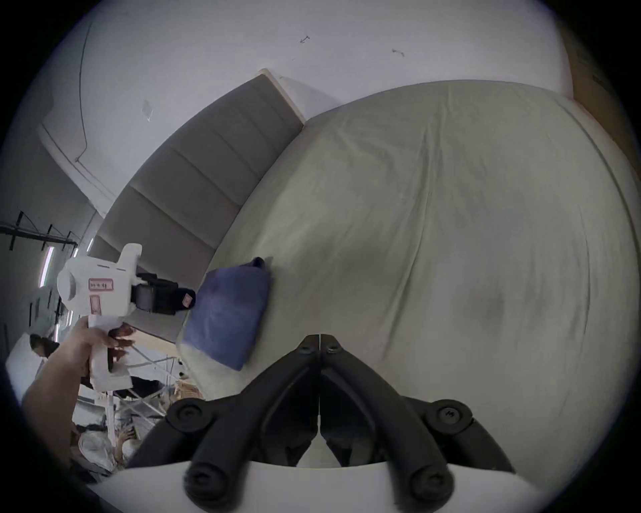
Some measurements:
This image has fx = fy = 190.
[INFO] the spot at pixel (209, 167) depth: 48.7 centimeters.
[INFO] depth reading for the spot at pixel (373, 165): 34.0 centimeters.
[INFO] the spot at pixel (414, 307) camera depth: 18.1 centimeters.
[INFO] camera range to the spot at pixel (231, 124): 52.2 centimeters.
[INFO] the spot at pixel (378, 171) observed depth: 32.2 centimeters.
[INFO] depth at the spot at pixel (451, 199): 21.6 centimeters.
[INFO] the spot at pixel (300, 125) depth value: 81.1 centimeters.
